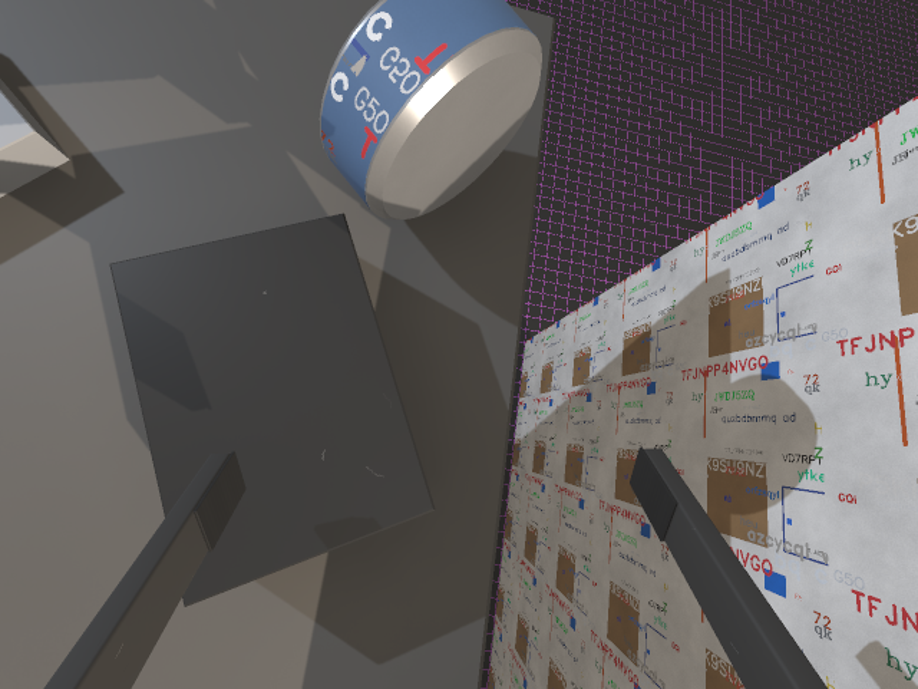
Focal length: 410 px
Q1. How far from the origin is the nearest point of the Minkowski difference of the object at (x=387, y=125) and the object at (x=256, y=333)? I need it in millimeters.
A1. 9 millimeters

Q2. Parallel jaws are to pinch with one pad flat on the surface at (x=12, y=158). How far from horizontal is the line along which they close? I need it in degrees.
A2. 0°

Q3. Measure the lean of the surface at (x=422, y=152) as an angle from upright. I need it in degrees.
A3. 0°

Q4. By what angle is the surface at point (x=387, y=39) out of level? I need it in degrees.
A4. 28°

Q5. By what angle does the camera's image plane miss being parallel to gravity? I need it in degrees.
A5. 76°

